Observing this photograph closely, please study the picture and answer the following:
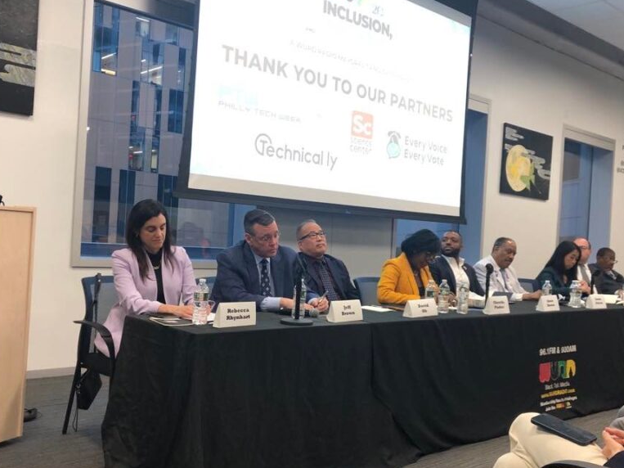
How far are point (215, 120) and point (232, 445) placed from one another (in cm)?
240

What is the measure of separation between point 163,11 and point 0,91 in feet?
4.12

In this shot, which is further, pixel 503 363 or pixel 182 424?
pixel 503 363

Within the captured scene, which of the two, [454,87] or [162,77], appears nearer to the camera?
[162,77]

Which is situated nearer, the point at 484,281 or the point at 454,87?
the point at 484,281

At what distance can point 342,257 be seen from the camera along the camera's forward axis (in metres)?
5.10

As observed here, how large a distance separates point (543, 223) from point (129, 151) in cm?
515

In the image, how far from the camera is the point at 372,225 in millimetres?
5333

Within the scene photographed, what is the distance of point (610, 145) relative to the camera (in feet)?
26.9

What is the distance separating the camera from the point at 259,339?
209cm

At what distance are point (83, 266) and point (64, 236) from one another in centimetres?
23

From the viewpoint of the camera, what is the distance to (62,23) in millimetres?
3639

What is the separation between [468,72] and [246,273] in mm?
3492

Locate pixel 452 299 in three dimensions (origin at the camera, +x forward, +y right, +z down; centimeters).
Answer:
(323, 76, 36)

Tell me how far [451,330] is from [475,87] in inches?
164

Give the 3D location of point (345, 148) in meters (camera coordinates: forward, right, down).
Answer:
(4.59, 0.26, -0.65)

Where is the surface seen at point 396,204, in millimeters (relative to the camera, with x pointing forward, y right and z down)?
(5034, 710, -243)

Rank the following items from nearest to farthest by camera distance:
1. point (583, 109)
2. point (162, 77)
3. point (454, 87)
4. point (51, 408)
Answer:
point (51, 408) → point (162, 77) → point (454, 87) → point (583, 109)

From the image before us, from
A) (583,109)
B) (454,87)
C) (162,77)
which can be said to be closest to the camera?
(162,77)

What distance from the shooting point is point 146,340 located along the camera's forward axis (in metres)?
2.13

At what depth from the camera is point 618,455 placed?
1.38m

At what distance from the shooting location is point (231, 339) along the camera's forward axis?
2.02 m

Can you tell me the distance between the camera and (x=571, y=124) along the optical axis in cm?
756
